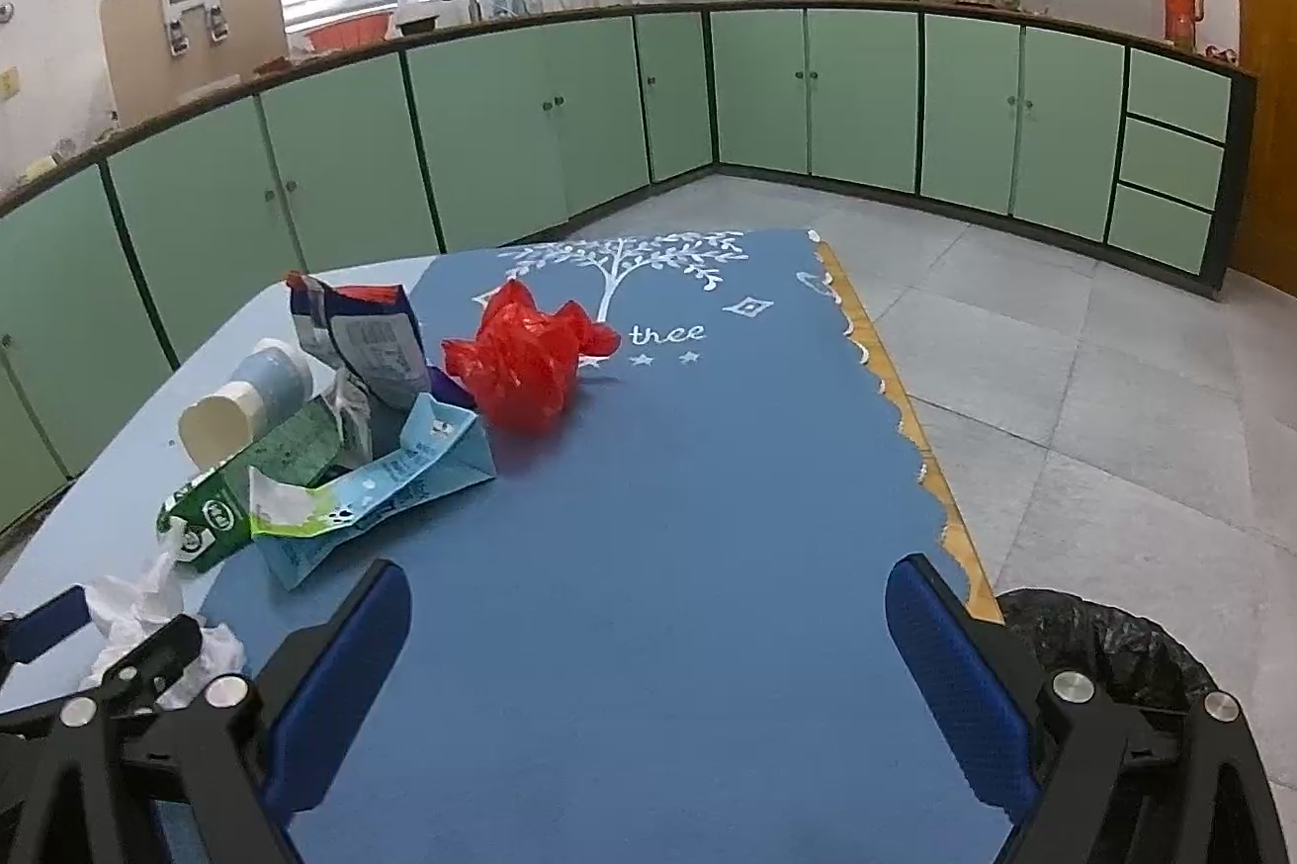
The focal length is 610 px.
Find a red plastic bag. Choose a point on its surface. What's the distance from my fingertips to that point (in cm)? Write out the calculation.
Where the fingertips would meet: pixel (653, 557), depth: about 12.9 cm
Red plastic bag: pixel (518, 365), depth: about 27.5 cm
Ahead = object depth - fingertip depth = 27.5 - 12.9 = 14.6 cm
Right of the fingertips: about -6.1 cm
Down from the fingertips: about -4.8 cm
Total distance = sqrt(ahead^2 + right^2 + down^2) = sqrt(14.6^2 + (-6.1)^2 + (-4.8)^2) = 16.5 cm
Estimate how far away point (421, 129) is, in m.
1.541
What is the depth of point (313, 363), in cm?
38.8
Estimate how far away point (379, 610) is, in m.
0.094
